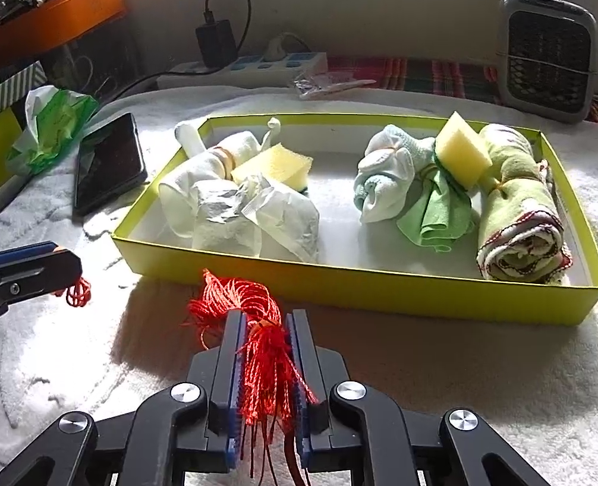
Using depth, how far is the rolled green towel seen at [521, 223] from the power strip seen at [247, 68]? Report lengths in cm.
about 41.0cm
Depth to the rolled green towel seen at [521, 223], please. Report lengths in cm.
about 15.1cm
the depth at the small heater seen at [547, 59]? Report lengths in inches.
about 10.9in
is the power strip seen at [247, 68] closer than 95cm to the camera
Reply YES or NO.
YES
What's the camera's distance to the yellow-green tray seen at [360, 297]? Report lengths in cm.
about 17.5cm
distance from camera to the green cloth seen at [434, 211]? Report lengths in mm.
about 198mm
